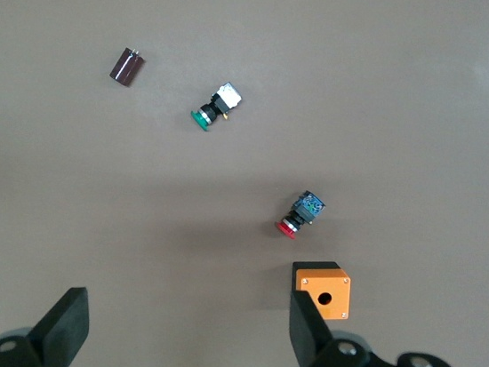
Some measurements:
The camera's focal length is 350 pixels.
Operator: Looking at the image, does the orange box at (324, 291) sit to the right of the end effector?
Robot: yes
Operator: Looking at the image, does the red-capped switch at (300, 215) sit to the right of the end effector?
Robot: yes
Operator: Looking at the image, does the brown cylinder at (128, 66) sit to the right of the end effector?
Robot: no
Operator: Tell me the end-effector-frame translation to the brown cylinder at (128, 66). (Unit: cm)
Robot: Measured from the fingertips in the gripper's frame, the brown cylinder at (128, 66) lies 11.7 cm to the left, 17.8 cm up and 38.4 cm forward.
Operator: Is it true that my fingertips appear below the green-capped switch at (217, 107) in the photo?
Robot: Yes.
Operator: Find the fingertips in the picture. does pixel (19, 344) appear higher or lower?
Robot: In the picture, pixel (19, 344) appears lower than the fingertips.
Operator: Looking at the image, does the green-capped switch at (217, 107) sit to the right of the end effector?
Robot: yes
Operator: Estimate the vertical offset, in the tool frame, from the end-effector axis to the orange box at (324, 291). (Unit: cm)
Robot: The gripper's vertical error to the orange box at (324, 291), expressed in its own frame, is 16.8 cm down.
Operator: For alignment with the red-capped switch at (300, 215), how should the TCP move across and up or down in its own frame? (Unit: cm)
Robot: The sideways and vertical offset from the gripper's axis to the red-capped switch at (300, 215) is 15.3 cm to the right and 5.5 cm down.
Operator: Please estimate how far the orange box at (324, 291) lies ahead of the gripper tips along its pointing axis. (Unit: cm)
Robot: 35.2 cm from the fingertips.
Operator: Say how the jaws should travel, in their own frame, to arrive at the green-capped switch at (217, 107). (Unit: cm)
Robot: Move 1.8 cm to the right, 11.6 cm up and 38.1 cm forward.
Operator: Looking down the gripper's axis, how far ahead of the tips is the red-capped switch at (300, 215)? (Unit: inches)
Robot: Roughly 15.1 in ahead of the tips.
